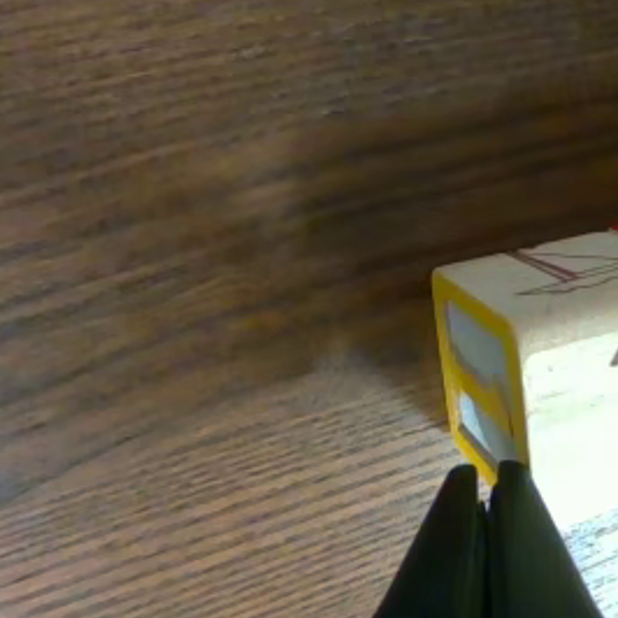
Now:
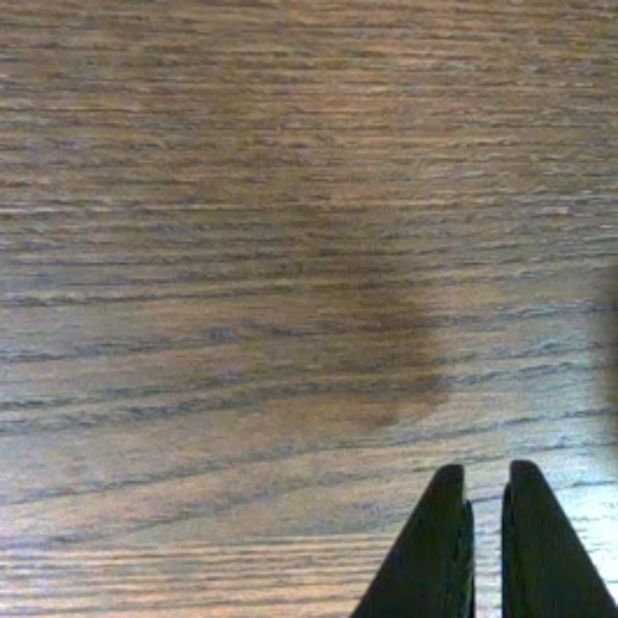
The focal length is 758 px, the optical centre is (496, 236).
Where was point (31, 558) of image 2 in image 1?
out of view
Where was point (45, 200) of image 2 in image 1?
out of view
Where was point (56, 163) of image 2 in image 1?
out of view
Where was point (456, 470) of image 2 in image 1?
on the gripper
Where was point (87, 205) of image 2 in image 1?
out of view
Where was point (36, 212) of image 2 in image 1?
out of view
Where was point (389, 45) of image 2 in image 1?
out of view
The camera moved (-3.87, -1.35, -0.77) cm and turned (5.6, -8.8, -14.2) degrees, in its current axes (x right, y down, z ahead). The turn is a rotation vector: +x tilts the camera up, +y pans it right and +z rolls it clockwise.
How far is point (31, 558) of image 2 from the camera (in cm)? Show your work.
Match in image 1: out of view, so can't triangulate
Depth ≈ 10.2 cm
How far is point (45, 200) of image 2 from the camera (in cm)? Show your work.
Match in image 1: out of view, so can't triangulate
Depth ≈ 9.4 cm
